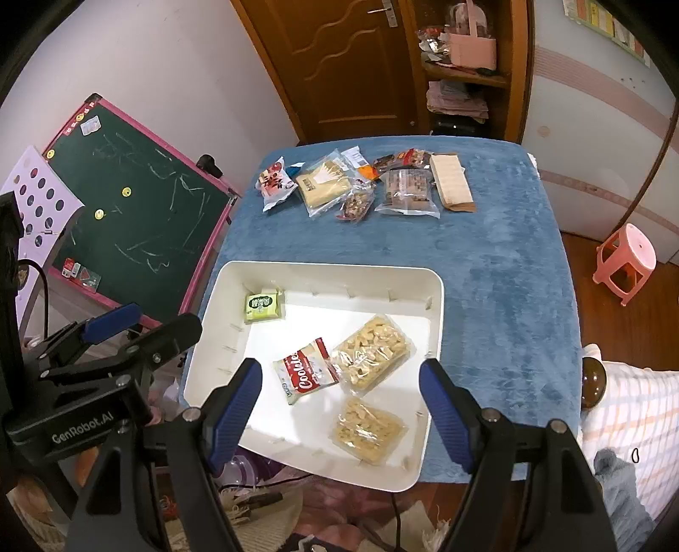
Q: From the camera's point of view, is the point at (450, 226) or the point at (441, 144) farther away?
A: the point at (441, 144)
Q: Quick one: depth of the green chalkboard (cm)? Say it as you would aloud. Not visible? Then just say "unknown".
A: fifty-five centimetres
